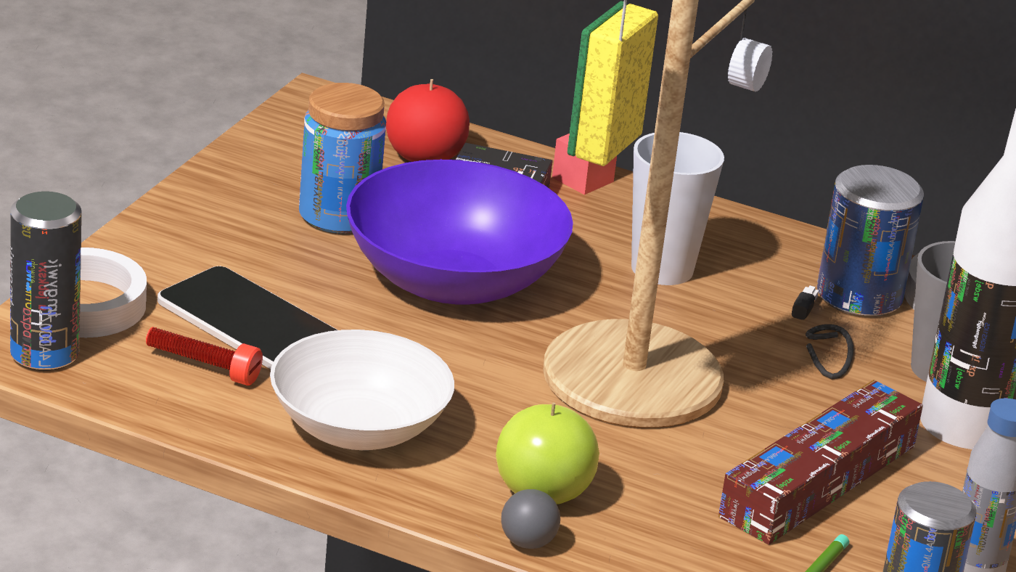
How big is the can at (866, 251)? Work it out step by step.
Real size ≈ 12.7 cm
Endpoints: (854, 315), (883, 166)
Apparent size = sqrt((883 - 854)^2 + (315 - 166)^2) = 152 px
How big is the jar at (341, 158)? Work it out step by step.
Real size ≈ 12.7 cm
Endpoints: (337, 232), (347, 83)
Apparent size = sqrt((347 - 337)^2 + (232 - 83)^2) = 149 px
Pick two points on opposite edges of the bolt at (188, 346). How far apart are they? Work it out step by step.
Real size ≈ 9.4 cm
Endpoints: (146, 334), (260, 368)
Apparent size = sqrt((260 - 146)^2 + (368 - 334)^2) = 119 px
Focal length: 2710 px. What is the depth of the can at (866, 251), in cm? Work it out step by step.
Depth = focal length * real size / apparent size = 2710 * 12.7 / 152 = 226.4 cm
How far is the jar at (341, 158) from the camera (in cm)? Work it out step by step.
Depth = focal length * real size / apparent size = 2710 * 12.7 / 149 = 231.0 cm
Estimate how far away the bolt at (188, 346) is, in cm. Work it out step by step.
Depth = focal length * real size / apparent size = 2710 * 9.4 / 119 = 214.1 cm
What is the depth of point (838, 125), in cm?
254.0
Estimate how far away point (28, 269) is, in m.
2.047
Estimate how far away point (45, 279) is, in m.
2.050
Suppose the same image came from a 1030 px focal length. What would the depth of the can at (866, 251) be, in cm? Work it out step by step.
Depth = focal length * real size / apparent size = 1030 * 12.7 / 152 = 86.1 cm
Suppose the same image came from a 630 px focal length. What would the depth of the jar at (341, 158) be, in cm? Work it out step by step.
Depth = focal length * real size / apparent size = 630 * 12.7 / 149 = 53.7 cm
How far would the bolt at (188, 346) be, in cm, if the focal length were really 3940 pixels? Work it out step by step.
Depth = focal length * real size / apparent size = 3940 * 9.4 / 119 = 311.2 cm
